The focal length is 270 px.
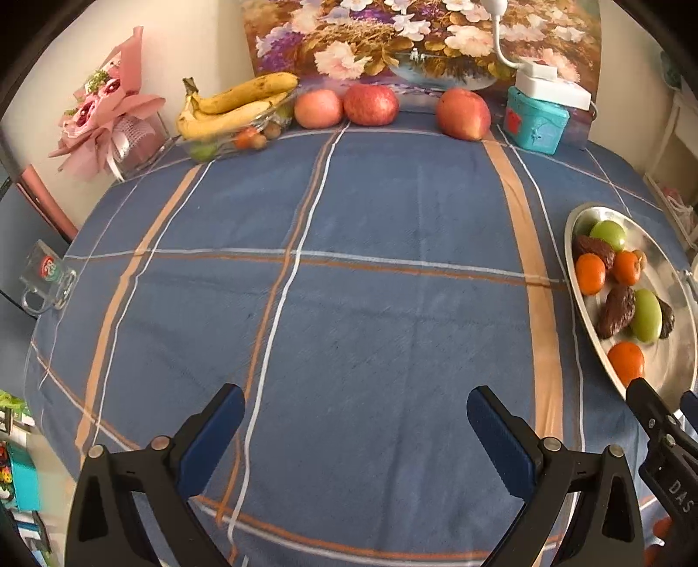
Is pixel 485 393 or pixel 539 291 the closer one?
pixel 485 393

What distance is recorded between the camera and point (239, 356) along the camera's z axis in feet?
0.589

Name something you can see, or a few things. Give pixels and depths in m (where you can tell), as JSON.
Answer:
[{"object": "teal box", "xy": [536, 122], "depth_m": 0.224}, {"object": "glass mug", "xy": [45, 278]}, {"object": "pink bouquet", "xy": [104, 113]}]

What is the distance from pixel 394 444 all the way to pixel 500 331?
4.12 inches

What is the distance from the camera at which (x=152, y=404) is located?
0.166 metres

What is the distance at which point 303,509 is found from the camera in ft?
0.419

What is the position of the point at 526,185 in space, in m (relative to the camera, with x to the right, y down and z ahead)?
(0.187, -0.131, 0.223)

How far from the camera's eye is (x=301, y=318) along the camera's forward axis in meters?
0.189

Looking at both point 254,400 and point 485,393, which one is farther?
point 254,400

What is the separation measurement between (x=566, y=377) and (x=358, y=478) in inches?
6.25

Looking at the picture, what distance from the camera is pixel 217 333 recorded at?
0.190 metres

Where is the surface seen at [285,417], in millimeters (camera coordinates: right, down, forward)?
(-43, 71, 157)

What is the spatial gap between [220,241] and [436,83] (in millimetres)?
373

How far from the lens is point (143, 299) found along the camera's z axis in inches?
8.55

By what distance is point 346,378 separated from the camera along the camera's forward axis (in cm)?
16.6

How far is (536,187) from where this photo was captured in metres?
0.221

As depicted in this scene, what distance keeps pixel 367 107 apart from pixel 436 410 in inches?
13.81
